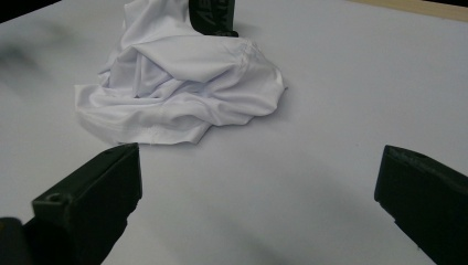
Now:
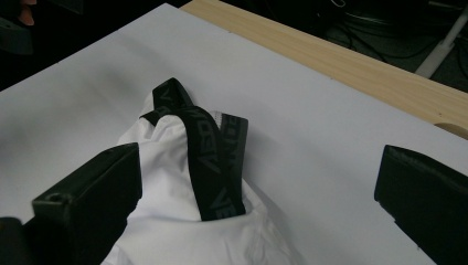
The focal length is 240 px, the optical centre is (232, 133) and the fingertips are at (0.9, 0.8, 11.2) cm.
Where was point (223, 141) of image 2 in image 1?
[216, 7]
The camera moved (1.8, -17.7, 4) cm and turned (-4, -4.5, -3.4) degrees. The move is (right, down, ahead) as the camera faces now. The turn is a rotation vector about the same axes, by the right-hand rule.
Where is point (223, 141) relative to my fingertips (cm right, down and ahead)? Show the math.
In image 1: (216, 7)
Lens distortion: small
With the camera's turn undone = (216, 7) rotated by (4, 4.5, 3.4) degrees = (243, -15)
Disparity in y = -15 − 141 = -156 px
Pixels from centre = -15 − 133 = -148 px
Depth = (focal length × move down − pixels from centre × move ahead) / disparity = (240 × (-17.7) − (-148) × 4) / (-156) = (-4248 − (-592)) / (-156) = -3656 / (-156) = 23.4 cm
Right of the camera = (x − centre x) × depth / focal length = (223 − 232) × 23.4 / 240 = -0.9 cm
Down from the camera = (y − centre y) × depth / focal length = (141 − 133) × 23.4 / 240 = 0.8 cm
From the fingertips = (right, down, depth) − fingertips = (-0.9, 0.8, 23.4) − (0.9, 0.8, 11.2) = (-1.8, 0.0, 12.2) cm
If I closed now, would that point be between the fingertips? no
